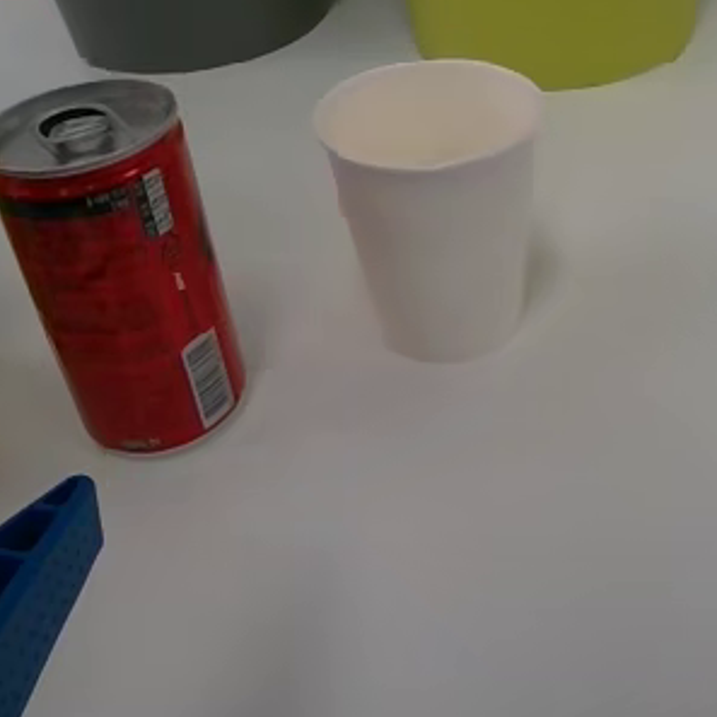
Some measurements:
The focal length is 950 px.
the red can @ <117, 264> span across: 5.0 centimeters
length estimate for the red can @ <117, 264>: 11.1 centimeters
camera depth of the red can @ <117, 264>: 24.7 centimeters
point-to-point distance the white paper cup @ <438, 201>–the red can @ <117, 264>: 8.9 centimeters
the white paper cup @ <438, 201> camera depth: 27.1 centimeters
